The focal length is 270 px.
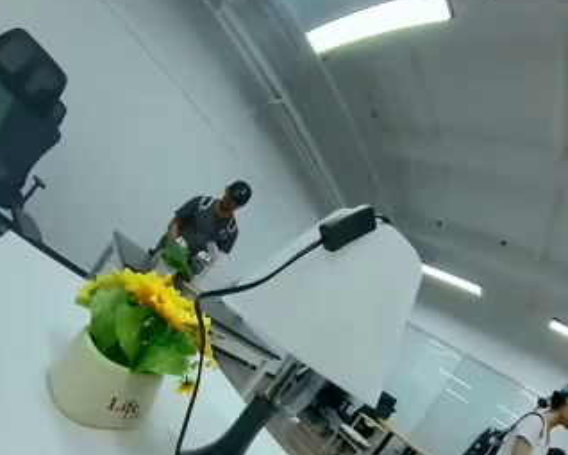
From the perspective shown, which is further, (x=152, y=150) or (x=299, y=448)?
(x=152, y=150)

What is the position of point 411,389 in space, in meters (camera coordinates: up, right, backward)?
(-2.330, 1.881, -3.180)

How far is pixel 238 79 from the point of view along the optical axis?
326.9cm

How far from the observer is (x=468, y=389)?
2761 millimetres

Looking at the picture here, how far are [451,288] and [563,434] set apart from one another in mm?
2900

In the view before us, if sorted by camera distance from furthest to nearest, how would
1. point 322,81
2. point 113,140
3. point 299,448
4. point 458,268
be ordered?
point 458,268 > point 322,81 > point 113,140 > point 299,448

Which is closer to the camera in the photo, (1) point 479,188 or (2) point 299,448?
(2) point 299,448

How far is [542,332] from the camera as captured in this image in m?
2.696

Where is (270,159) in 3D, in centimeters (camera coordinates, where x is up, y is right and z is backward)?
(88.7, -18.0, -370.1)

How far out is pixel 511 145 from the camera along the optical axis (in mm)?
2317

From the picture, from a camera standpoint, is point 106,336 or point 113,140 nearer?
point 106,336

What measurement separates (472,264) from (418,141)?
6.898 feet

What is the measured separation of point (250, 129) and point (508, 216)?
11.066 ft

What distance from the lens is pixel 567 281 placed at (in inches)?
93.44

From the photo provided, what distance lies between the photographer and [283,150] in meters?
3.771

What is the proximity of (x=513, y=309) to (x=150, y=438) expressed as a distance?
4.831 metres

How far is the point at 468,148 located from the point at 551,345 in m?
3.056

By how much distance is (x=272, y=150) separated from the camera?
368.5cm

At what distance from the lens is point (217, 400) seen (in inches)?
19.41

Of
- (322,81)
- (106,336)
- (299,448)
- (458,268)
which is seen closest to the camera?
(106,336)

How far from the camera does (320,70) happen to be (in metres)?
3.166

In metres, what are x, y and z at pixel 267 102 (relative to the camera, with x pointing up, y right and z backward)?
(1.570, -0.233, -3.509)

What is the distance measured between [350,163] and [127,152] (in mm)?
2858
